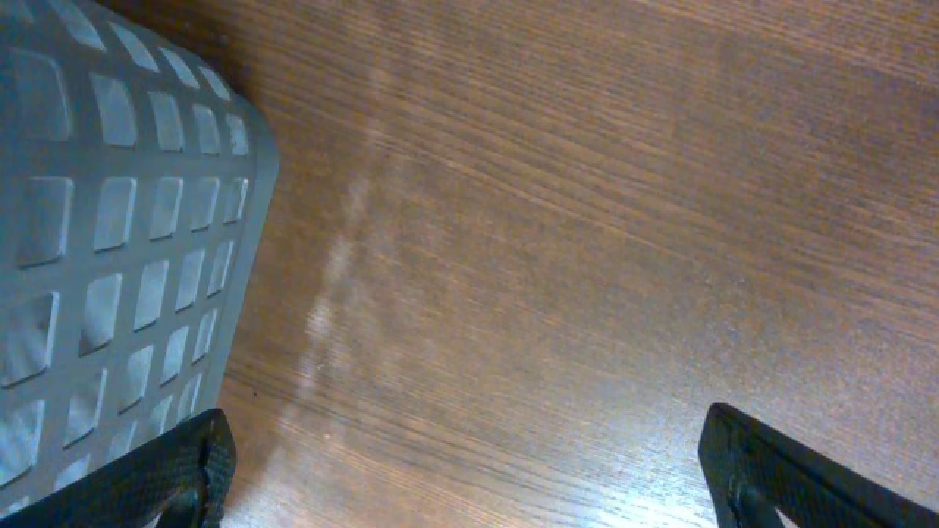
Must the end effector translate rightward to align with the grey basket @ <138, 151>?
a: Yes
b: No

b: No

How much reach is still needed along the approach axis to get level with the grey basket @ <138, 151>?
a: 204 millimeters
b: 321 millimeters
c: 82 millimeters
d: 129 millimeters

c: 82 millimeters

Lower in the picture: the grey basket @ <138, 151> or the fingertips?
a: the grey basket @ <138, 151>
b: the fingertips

b: the fingertips

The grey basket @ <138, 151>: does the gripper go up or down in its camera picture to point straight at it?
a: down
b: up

b: up

